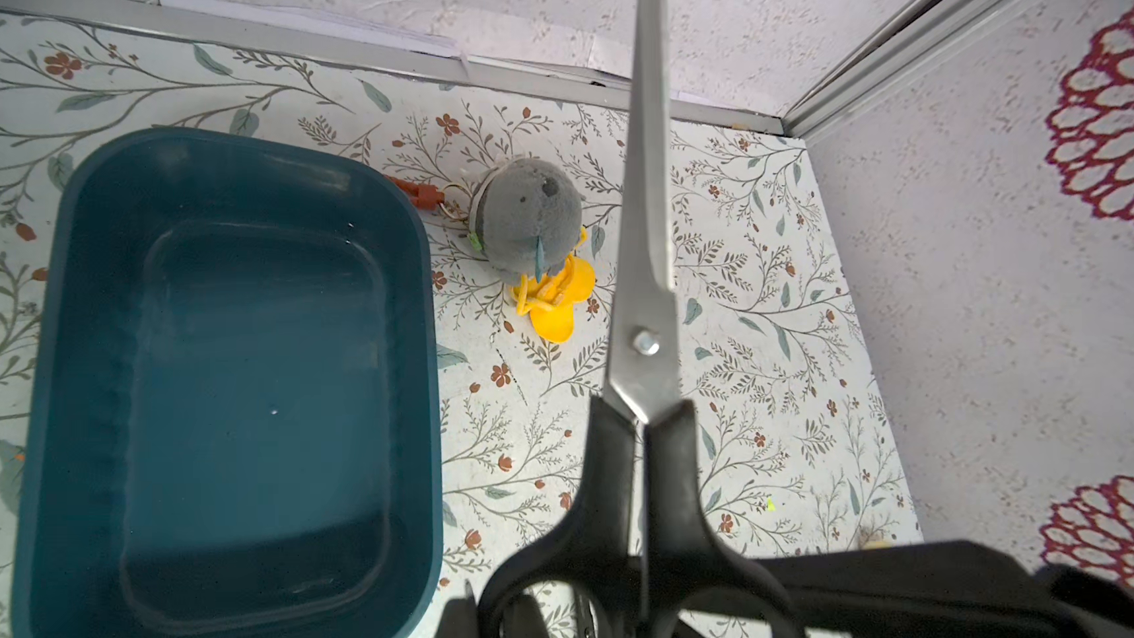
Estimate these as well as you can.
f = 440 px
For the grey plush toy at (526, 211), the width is 2.8 inches.
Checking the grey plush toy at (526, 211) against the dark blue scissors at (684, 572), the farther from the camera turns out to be the grey plush toy.
